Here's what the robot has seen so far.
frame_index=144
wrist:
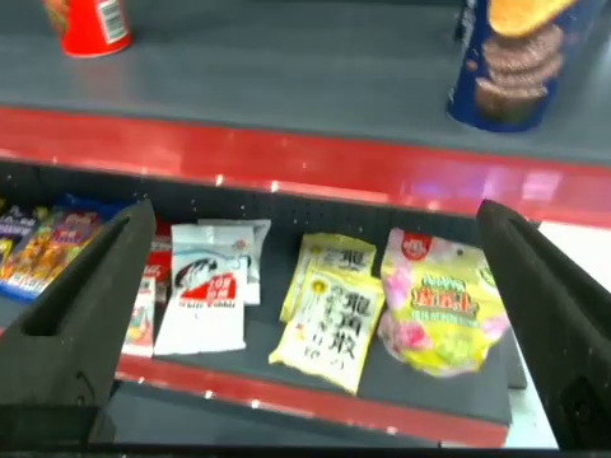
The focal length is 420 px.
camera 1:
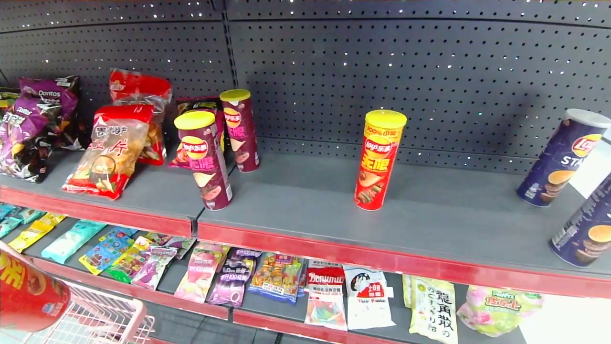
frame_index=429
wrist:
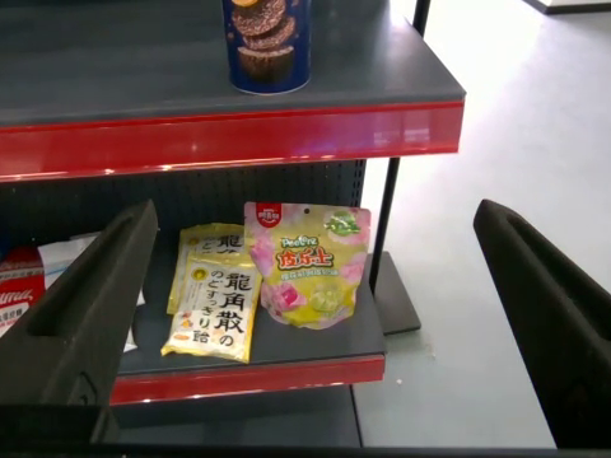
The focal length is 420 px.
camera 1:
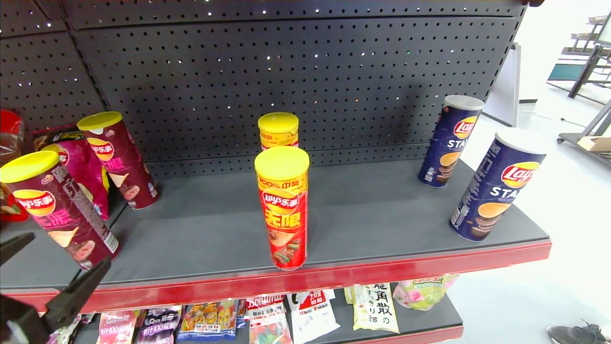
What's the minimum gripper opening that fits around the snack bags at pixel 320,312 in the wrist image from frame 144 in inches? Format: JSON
{"value_in": 4.9}
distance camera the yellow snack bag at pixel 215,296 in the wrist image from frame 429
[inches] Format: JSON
{"value_in": 27.0}
